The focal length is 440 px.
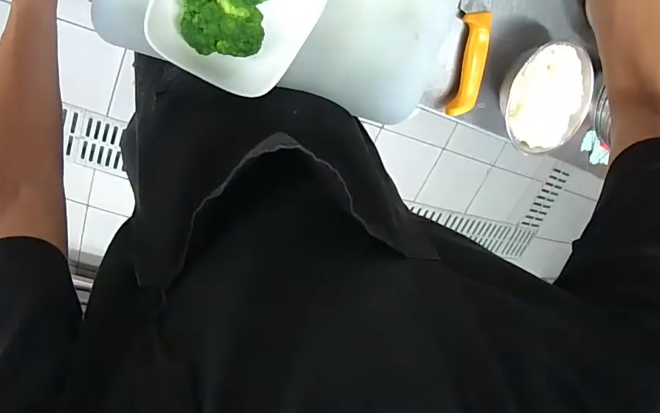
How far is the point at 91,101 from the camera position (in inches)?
48.14

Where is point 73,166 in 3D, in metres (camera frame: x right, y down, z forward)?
(-0.869, -0.098, 1.312)

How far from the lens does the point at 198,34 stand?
1.221 feet

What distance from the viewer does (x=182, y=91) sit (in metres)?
0.43

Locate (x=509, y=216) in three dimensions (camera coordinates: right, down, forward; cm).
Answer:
(91.1, 8.0, 212.2)

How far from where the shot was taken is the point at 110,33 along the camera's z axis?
0.38 metres

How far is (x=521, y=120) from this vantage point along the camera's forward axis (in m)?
0.56

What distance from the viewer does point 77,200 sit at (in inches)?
54.50

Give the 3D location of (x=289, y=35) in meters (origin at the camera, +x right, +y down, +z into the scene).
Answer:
(-0.040, -0.166, 0.408)

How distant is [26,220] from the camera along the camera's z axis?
233mm

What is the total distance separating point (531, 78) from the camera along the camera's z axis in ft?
1.72

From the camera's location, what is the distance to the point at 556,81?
21.07 inches
